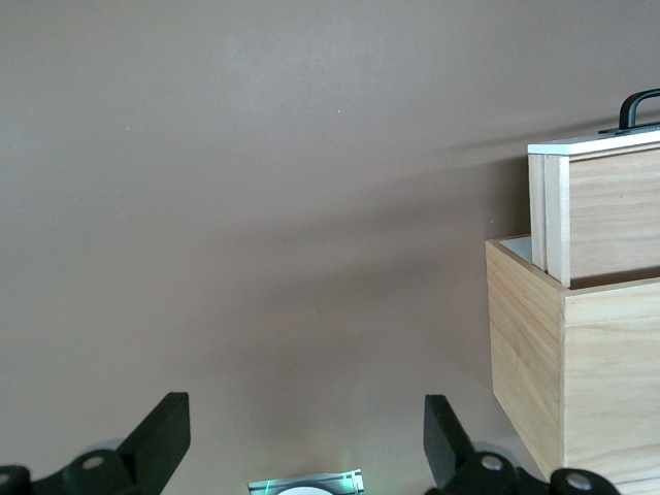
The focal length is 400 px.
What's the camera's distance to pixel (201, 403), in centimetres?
approximately 63.1 centimetres

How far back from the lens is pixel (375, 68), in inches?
approximately 19.2 inches

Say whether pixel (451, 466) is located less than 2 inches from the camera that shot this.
no

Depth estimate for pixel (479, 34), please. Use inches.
approximately 18.8 inches

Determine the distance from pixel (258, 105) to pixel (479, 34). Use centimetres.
approximately 28.2 centimetres

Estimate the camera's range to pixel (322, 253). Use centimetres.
approximately 55.9 centimetres

